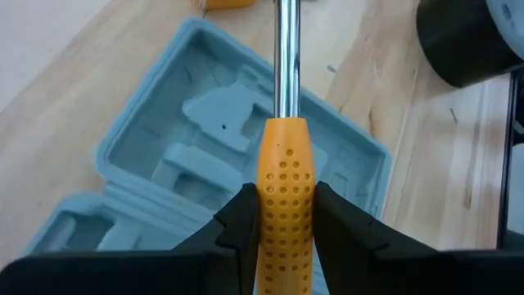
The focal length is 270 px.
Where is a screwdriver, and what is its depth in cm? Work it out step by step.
Position in the image: (286, 167)
Endpoints: (260, 147), (310, 147)
Size in pixels = 310 - 260 = 50 px
Real size ≈ 1.9 cm
Distance from the camera = focal length * real size / size in pixels = 270 * 1.9 / 50 = 10.3 cm
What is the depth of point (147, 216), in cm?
14.4
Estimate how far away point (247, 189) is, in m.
0.098
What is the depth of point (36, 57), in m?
0.154
